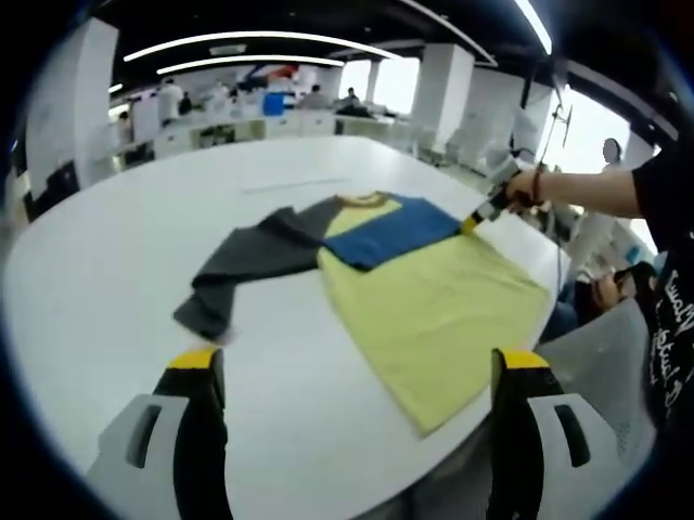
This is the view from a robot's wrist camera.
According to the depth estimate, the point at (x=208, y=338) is 0.206 m from the camera.
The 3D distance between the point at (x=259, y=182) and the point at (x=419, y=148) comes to 2.554 m.
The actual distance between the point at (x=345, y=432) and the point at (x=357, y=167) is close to 0.684 m.
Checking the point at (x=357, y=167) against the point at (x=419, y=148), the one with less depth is the point at (x=357, y=167).
